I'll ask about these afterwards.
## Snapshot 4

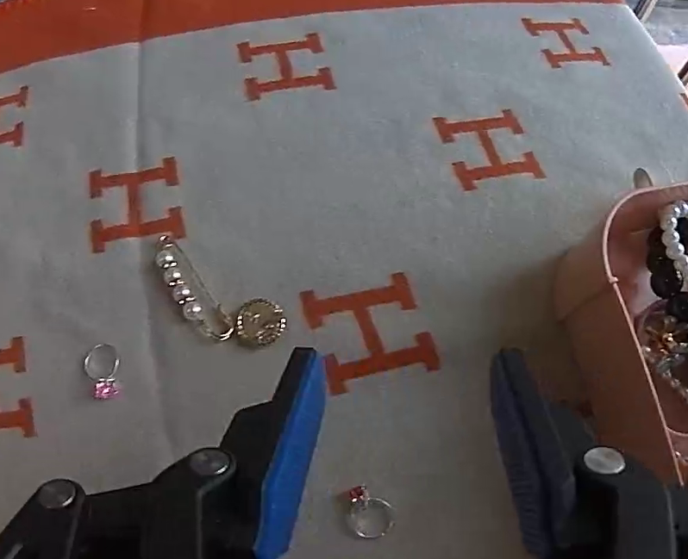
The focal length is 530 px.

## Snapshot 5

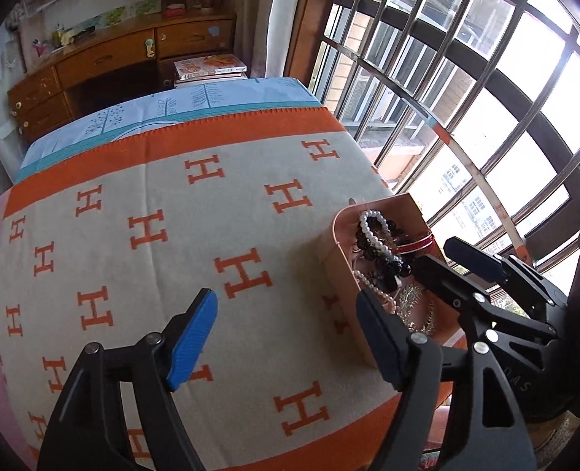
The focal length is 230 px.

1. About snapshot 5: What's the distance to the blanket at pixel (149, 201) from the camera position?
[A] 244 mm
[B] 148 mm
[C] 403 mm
A
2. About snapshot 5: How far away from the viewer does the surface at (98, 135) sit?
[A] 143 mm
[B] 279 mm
B
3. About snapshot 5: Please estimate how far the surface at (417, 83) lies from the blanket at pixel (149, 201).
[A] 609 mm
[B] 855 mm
A
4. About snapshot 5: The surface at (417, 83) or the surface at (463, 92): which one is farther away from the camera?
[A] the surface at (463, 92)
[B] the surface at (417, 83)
B
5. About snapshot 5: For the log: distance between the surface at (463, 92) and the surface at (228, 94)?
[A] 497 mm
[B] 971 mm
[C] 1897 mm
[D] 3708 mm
A
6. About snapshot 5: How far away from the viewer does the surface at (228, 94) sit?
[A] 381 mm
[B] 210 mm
A
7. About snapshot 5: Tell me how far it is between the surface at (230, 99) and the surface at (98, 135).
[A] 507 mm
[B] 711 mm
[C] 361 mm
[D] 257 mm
D
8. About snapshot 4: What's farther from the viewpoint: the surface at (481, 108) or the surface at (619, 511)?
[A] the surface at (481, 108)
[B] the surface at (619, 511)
A
